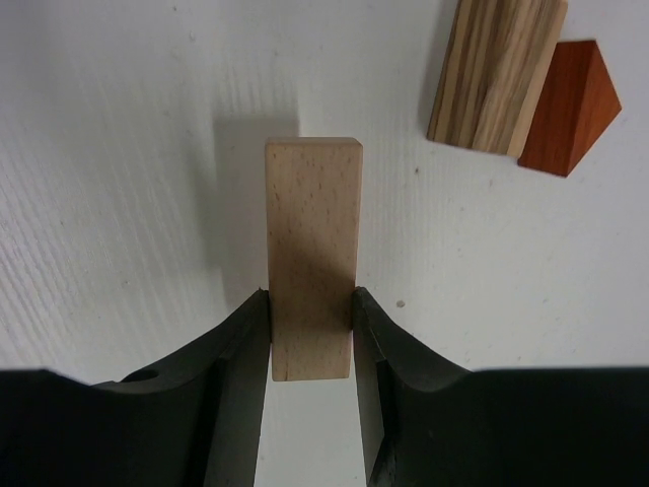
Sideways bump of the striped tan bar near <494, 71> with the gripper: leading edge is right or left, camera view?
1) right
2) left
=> 1)
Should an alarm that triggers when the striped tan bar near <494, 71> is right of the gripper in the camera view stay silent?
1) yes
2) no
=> 2)
